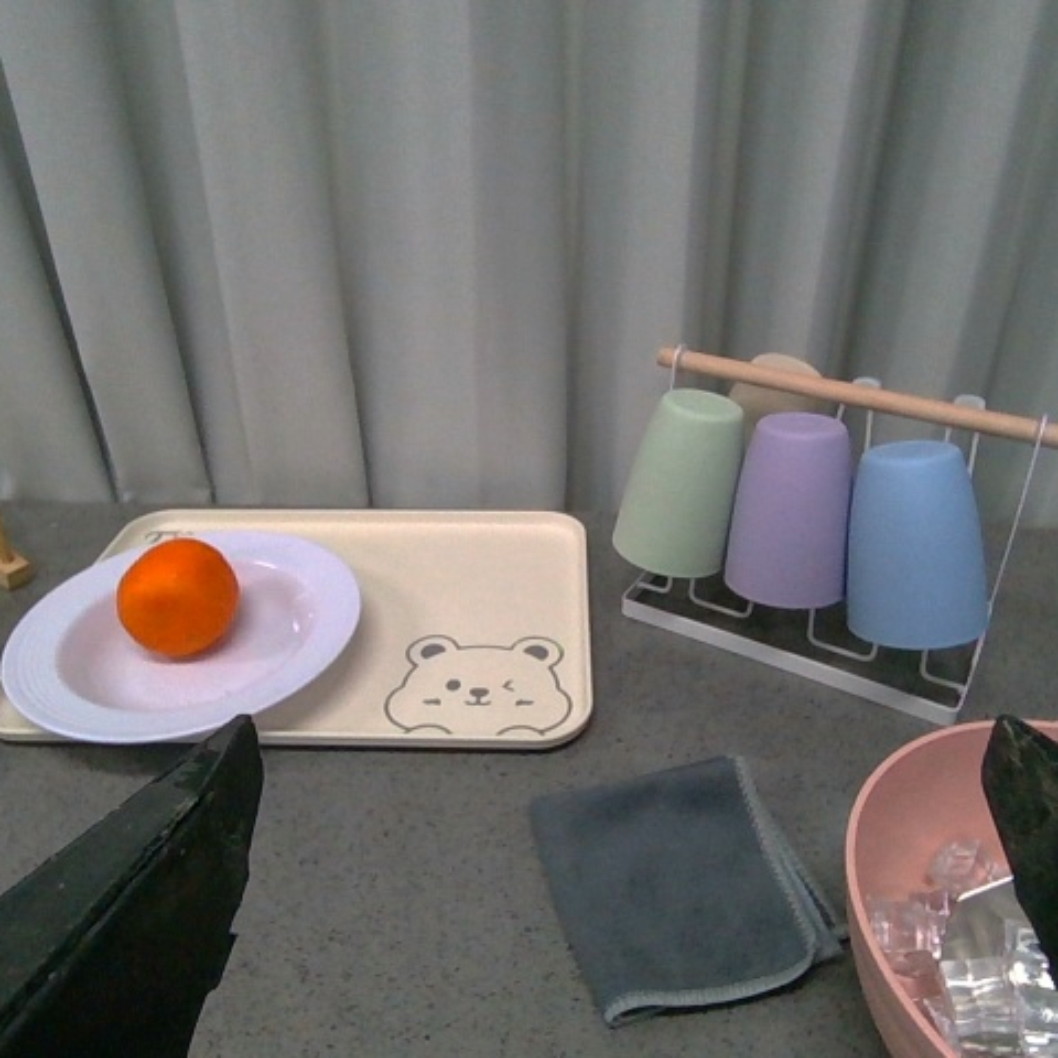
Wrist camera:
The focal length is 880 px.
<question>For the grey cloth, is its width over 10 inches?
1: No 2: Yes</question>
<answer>1</answer>
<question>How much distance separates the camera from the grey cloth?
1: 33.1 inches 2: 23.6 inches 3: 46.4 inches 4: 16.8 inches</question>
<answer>4</answer>
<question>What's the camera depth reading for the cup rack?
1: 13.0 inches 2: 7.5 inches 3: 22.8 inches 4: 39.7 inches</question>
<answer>3</answer>
